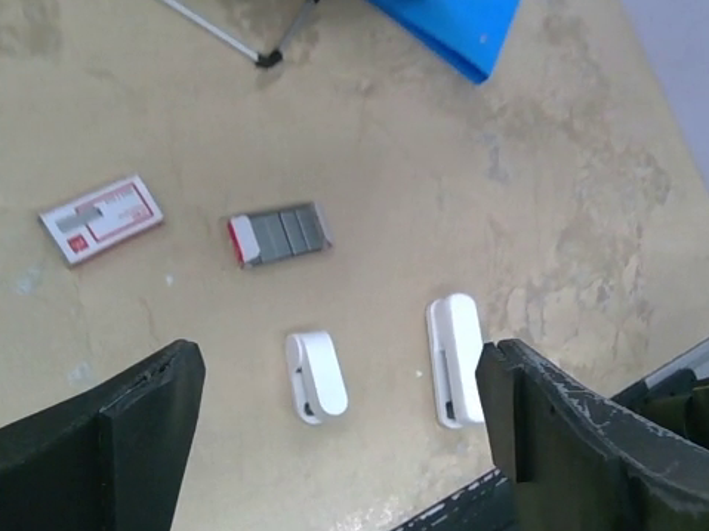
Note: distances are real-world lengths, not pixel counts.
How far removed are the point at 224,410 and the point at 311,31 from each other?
1.116 feet

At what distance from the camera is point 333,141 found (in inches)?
21.63

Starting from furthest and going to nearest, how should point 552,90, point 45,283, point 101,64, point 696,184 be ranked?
point 696,184, point 552,90, point 101,64, point 45,283

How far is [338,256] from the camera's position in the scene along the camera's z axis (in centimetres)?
51.9

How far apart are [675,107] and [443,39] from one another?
1.267 feet

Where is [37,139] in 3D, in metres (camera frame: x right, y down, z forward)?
(-0.214, -0.085, 0.436)

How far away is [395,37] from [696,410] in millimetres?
436

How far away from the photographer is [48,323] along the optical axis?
408 mm

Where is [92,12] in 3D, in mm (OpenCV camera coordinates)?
(-197, -191, 480)

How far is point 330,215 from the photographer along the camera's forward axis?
0.526m

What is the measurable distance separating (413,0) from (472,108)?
0.122m

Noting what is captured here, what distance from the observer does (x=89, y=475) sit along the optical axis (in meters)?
0.092

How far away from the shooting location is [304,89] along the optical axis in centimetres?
55.0

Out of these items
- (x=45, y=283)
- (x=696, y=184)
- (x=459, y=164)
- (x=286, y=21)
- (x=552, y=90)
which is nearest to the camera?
(x=45, y=283)

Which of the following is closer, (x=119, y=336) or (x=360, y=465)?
(x=119, y=336)

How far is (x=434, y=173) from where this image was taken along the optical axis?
592mm

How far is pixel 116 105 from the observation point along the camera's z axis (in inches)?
18.41

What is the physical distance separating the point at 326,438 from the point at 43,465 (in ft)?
1.326

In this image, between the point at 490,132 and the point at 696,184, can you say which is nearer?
the point at 490,132

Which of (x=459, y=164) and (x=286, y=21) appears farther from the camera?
(x=459, y=164)

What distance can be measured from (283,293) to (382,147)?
6.79 inches

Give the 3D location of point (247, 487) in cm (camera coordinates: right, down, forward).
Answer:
(-7.1, 14.9, 43.7)

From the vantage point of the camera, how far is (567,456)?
0.311ft
